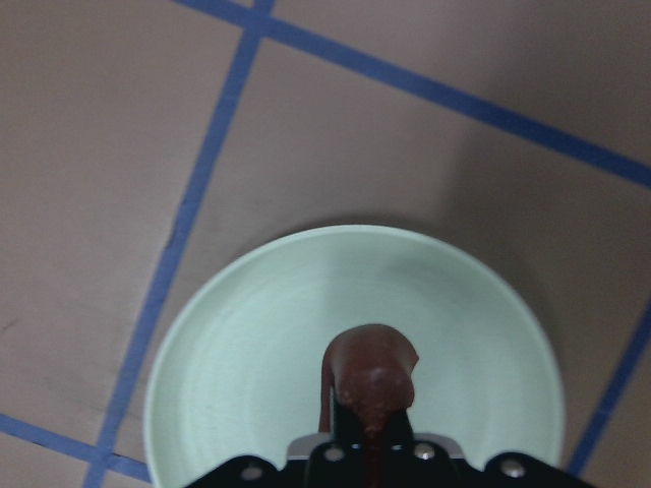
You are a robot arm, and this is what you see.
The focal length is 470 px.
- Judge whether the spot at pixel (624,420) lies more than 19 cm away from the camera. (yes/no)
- Yes
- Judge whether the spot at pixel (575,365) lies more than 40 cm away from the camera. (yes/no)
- No
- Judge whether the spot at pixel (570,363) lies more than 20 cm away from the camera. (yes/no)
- Yes
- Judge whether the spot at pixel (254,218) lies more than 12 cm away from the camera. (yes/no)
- Yes
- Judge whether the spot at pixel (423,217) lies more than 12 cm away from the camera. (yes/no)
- Yes
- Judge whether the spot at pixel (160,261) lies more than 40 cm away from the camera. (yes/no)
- No
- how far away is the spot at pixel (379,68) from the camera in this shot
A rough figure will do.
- About 23 cm
